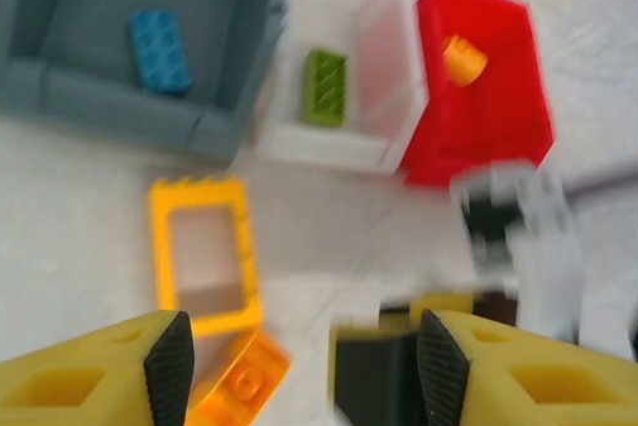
To slide the orange brick at pixel [463, 60] toward the blue brick at pixel [161, 51], which way should I push it, left or right, from the camera's view? -> Left
Which way, left or right, should you tell someone standing in front of the camera and facing it to turn so the blue brick at pixel [161, 51] is straight ahead? -> Right
Which way would you flick the orange brick at pixel [463, 60], right or left from the camera's view, to widen its gap to the green brick at pixel [326, 86]? -> Right
